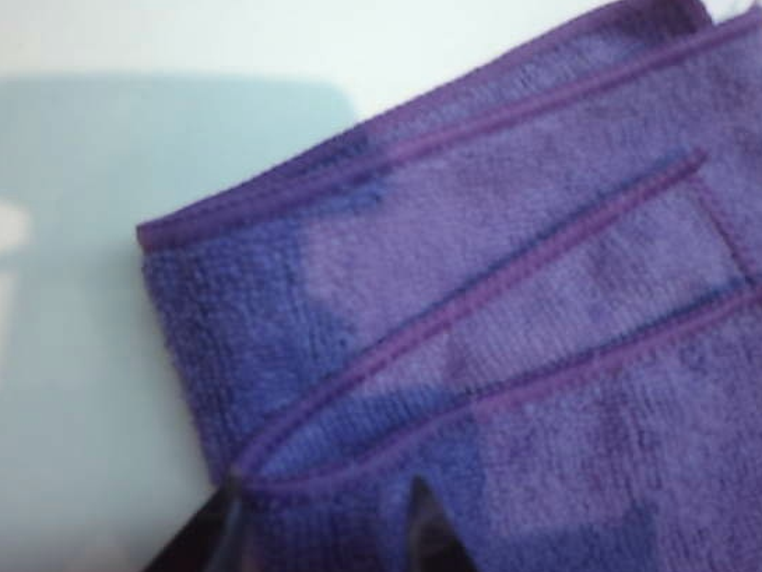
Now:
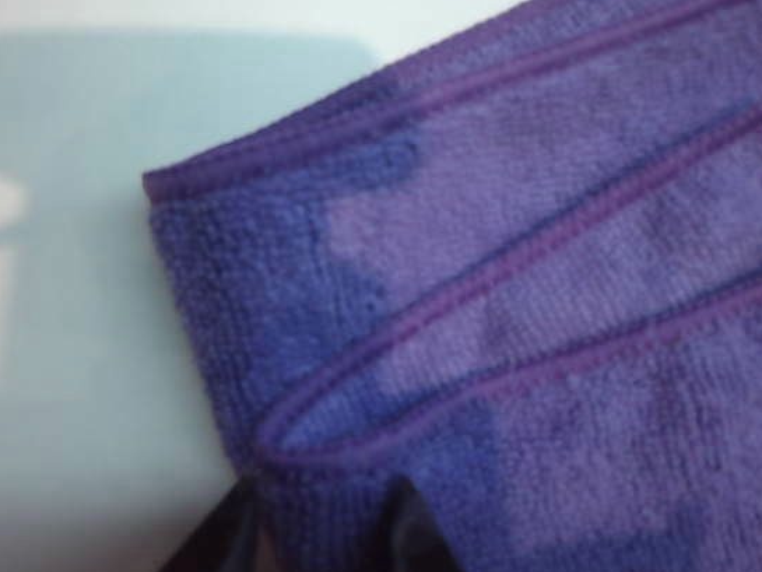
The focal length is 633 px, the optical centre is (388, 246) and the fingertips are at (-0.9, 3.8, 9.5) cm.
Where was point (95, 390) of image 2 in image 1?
[88, 415]
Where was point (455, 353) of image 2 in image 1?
[420, 385]
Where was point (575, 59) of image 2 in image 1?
[522, 119]
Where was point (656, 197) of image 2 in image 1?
[598, 241]
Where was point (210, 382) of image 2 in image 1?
[197, 415]
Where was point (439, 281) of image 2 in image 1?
[406, 319]
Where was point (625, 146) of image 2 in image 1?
[571, 194]
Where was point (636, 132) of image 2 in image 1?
[581, 181]
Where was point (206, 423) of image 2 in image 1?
[193, 452]
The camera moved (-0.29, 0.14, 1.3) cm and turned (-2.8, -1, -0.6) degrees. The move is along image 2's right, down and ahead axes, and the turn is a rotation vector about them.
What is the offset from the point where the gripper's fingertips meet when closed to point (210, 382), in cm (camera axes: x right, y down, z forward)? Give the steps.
Match in image 1: (197, 415)
Lens distortion: small
Without the rotation = (197, 415) rotated by (2.8, 1, 0.6) degrees = (210, 380)
Shift in y = 380 - 382 = -2 px, too small to triangulate
Depth ≈ 11.1 cm
Right of the camera = (x - centre x) × depth / focal length = (210 - 388) × 11.1 / 633 = -3.1 cm
Down from the camera = (y - centre y) × depth / focal length = (382 - 246) × 11.1 / 633 = 2.4 cm
Offset = (right, down, depth) - fingertips = (-3.1, 2.4, 11.1) - (-0.9, 3.8, 9.5) = (-2.2, -1.4, 1.6) cm
Is that point where the fingertips would close? no
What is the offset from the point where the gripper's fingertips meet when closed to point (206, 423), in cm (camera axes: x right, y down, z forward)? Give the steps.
Match in image 1: (193, 452)
Lens distortion: small
Without the rotation = (193, 452) rotated by (2.8, 1, 0.6) degrees = (206, 415)
Shift in y = 415 - 423 = -8 px, too small to triangulate
Depth ≈ 12.1 cm
Right of the camera = (x - centre x) × depth / focal length = (206 - 388) × 12.1 / 633 = -3.5 cm
Down from the camera = (y - centre y) × depth / focal length = (423 - 246) × 12.1 / 633 = 3.4 cm
Offset = (right, down, depth) - fingertips = (-3.5, 3.4, 12.1) - (-0.9, 3.8, 9.5) = (-2.6, -0.4, 2.6) cm
Is that point where the fingertips would close? no
